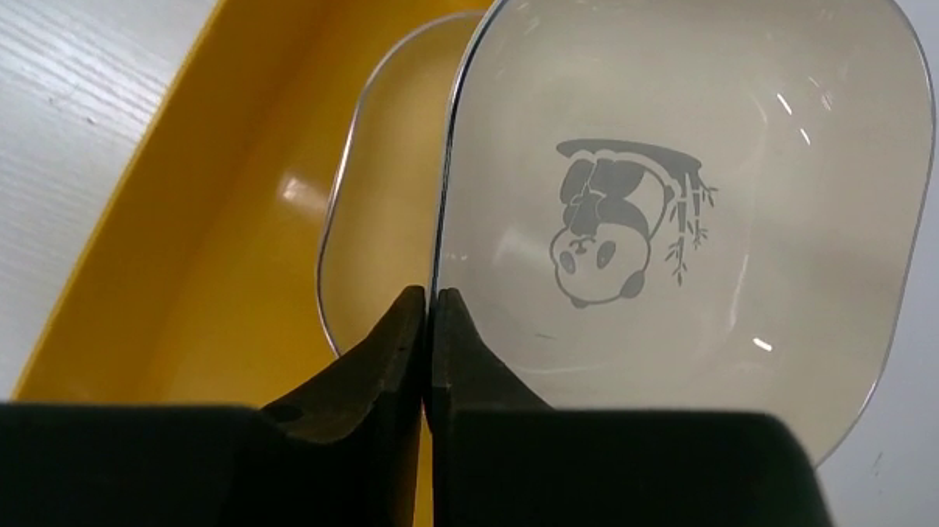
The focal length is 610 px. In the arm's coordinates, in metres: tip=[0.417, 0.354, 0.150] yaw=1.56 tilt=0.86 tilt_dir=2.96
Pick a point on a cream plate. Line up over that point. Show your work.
Cream plate: at (692, 167)
Spot straight below the gripper: (397, 265)
Offset right in the image ≈ 0.080 m
Offset up in the image ≈ 0.035 m
Image right, in the arm's axes = (cos(yaw), sin(yaw)) = (cos(1.56), sin(1.56)) = (0.011, 1.000)
Image up, in the arm's axes = (-sin(yaw), cos(yaw)) = (-1.000, 0.011)
Move = offset right × image right + offset up × image up = 0.080 × (0.011, 1.000) + 0.035 × (-1.000, 0.011) = (-0.034, 0.080) m
New position = tip + move = (0.417, 0.354) + (-0.034, 0.080) = (0.383, 0.434) m
Distance to move = √((-0.034)² + 0.080²) = 0.087 m
Lined up to begin with (within 0.02 m)? 0.087 ≥ 0.02, so no
